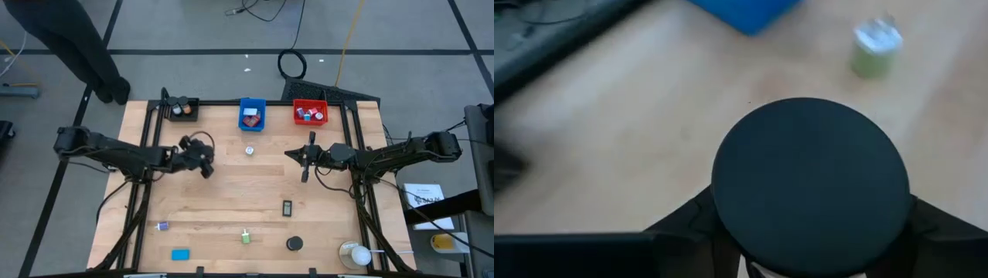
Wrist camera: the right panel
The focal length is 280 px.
<question>Depth estimate for the green-white plug at 876,46, please.
a. 216mm
b. 153mm</question>
<answer>a.</answer>
<question>What distance separates the round dark disc at 810,187 from the camera?
a. 67mm
b. 135mm</question>
<answer>a.</answer>
<question>Judging by the image, how wide do you think the green-white plug at 876,46 is?
a. 59mm
b. 34mm
c. 19mm</question>
<answer>b.</answer>
